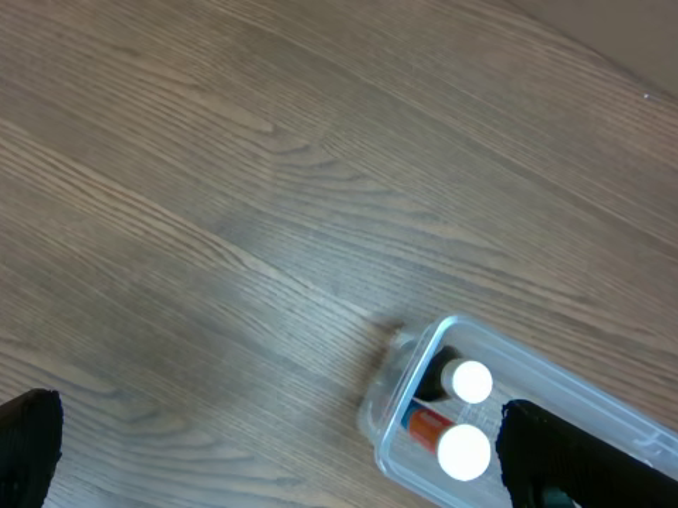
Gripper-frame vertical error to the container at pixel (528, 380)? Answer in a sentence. Shift 0.233m down.
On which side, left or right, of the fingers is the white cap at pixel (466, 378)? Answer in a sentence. Pretty sure it's right.
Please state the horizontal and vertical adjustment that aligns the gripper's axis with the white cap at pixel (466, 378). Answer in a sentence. The gripper should go 0.133m right and 0.148m down.
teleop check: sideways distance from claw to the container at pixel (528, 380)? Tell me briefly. Estimate: 0.244m right.
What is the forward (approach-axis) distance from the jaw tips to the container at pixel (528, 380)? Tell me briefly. 0.275m along the approach axis.
